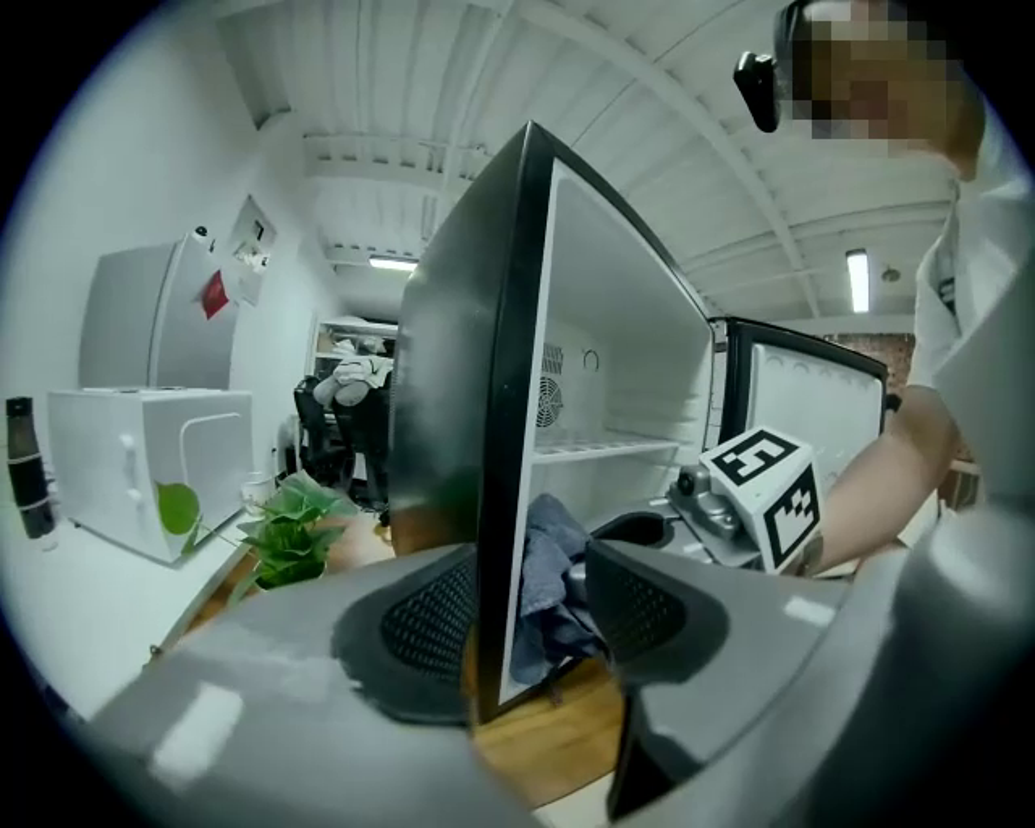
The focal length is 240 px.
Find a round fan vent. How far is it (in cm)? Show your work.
Position in the image: (552, 401)
Opposite edges: (549, 379), (549, 424)
Apparent size = 424 - 379 = 45 px
Actual size: about 7.5 cm
Depth = focal length * actual size / apparent size = 240 * 7.5 / 45 = 40.0 cm
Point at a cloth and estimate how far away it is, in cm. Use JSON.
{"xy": [547, 558], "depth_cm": 13.5}
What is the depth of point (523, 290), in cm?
10.8
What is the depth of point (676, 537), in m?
0.14
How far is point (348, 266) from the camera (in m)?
2.75
